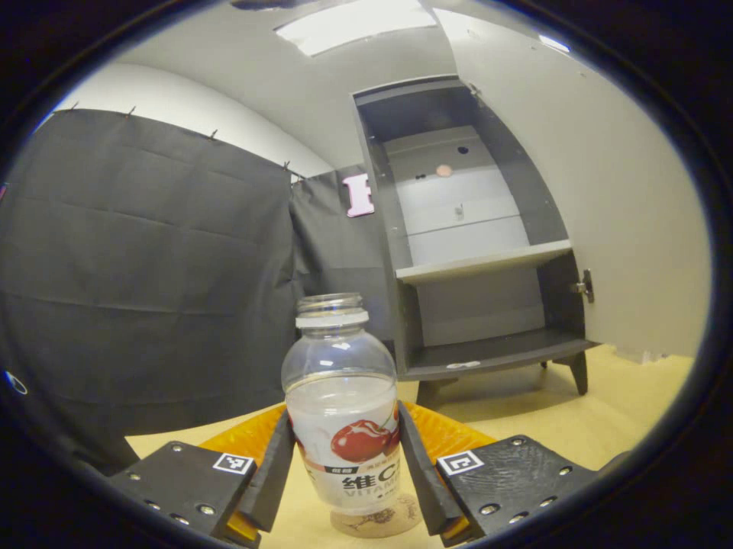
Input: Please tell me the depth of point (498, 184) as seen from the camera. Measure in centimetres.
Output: Close to 65 cm.
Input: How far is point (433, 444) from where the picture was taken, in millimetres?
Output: Depth: 83 mm.
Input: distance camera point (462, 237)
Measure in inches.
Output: 27 in.
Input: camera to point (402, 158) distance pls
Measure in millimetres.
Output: Approximately 776 mm.
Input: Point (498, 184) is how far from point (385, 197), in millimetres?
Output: About 417 mm apart.
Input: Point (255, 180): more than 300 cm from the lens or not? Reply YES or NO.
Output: NO.
